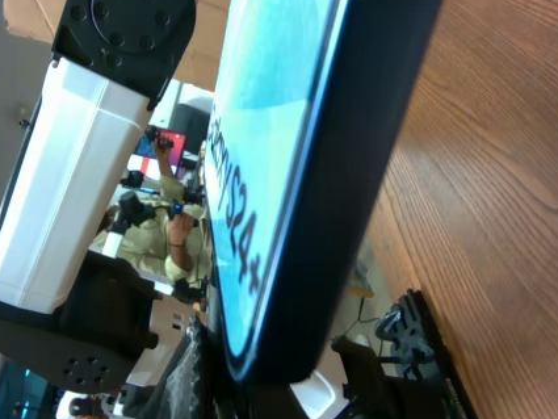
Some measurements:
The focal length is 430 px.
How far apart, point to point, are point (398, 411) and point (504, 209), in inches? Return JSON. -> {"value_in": 9.7}
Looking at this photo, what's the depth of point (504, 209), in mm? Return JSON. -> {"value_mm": 494}
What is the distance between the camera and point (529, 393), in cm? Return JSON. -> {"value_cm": 42.2}
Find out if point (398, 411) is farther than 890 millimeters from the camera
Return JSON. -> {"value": false}
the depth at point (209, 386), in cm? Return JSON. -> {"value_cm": 7.0}
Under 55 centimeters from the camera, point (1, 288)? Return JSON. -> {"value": true}
